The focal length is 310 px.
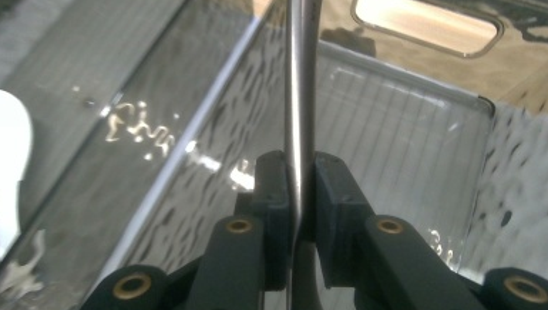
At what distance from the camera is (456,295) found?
0.163ft

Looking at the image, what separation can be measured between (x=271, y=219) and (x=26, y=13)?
10.53 inches

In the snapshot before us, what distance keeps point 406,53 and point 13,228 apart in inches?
10.68

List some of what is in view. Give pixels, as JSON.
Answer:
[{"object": "utensil", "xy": [296, 91]}]

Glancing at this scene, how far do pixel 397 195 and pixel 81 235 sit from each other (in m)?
0.179

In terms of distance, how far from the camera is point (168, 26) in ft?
0.496

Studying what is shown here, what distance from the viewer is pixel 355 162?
0.671 feet

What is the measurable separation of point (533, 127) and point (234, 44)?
189 mm

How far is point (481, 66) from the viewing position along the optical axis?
19.3 cm

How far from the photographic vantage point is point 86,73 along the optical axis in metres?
0.231

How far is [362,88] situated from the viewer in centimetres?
22.2

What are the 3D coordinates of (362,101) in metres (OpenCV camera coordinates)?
(0.062, -0.038, 0.219)

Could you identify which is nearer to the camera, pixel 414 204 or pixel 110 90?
pixel 414 204

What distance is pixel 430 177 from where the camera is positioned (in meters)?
0.200

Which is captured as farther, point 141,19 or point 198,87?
point 141,19

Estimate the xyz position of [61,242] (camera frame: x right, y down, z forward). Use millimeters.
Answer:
(-97, 40, 139)

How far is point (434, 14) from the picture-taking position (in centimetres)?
18.1

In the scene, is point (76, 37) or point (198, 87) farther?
point (76, 37)
